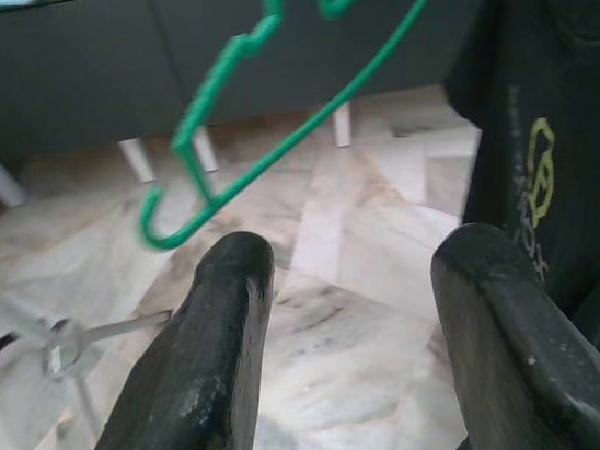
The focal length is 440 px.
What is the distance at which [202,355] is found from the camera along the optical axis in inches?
2.39

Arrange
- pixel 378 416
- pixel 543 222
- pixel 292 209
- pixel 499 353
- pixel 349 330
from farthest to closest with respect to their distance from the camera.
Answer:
pixel 292 209
pixel 349 330
pixel 378 416
pixel 543 222
pixel 499 353

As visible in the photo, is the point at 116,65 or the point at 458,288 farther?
the point at 116,65

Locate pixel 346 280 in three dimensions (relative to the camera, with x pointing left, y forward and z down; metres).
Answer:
(-0.106, 0.994, 0.126)

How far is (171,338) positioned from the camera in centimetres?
6.5

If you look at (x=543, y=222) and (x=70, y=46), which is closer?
(x=543, y=222)

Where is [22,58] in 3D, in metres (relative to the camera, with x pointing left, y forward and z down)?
(0.572, 0.942, -0.343)

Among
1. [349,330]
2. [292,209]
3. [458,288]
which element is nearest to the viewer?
[458,288]

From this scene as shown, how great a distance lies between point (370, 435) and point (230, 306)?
0.79m

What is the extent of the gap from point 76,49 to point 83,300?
0.56 metres

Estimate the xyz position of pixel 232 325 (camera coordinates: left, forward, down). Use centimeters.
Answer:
(1.0, 6.7, 1.5)

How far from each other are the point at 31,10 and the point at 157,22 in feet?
0.75

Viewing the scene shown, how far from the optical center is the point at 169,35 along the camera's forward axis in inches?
37.04

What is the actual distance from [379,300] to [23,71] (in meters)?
0.90

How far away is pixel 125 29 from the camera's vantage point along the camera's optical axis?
923mm

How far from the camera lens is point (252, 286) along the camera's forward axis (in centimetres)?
8.1

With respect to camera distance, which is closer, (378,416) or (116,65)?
(378,416)

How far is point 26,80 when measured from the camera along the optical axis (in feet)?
3.20

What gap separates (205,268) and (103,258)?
1184 mm

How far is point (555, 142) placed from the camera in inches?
11.45

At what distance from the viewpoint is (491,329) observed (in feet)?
0.23

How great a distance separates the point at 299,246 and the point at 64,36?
2.185 ft

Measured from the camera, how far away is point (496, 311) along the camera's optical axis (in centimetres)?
6.9
